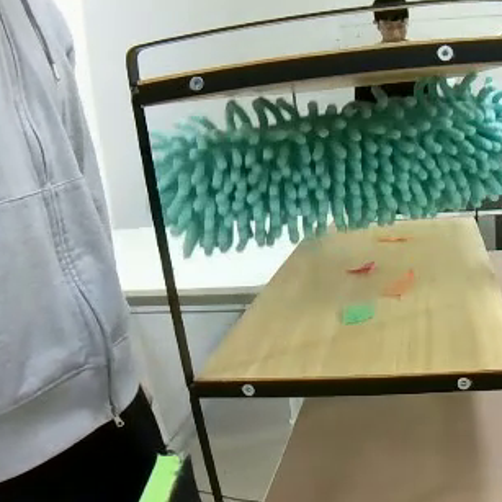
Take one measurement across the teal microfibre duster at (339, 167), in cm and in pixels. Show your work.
Real size ≈ 8.3 cm
Endpoints: (331, 106), (347, 227)
Size in the image = √((347 − 331)² + (227 − 106)²) = 122 px
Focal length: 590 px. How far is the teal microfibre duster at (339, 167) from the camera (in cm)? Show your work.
Depth = focal length × real size / size in the image = 590 × 8.3 / 122 = 40.1 cm
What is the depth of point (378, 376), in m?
0.33
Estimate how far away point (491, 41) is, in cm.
25.7
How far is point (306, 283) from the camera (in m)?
0.50
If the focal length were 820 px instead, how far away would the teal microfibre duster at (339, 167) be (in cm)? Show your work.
Depth = focal length × real size / size in the image = 820 × 8.3 / 122 = 55.8 cm
